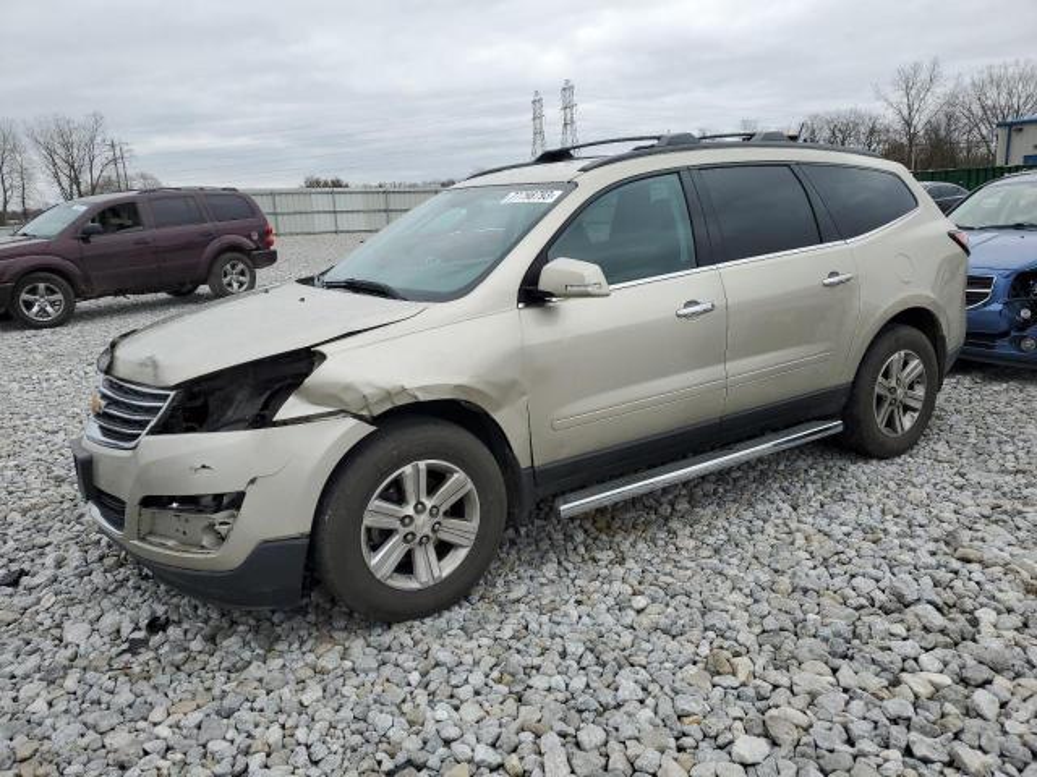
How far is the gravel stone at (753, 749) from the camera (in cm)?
243.8
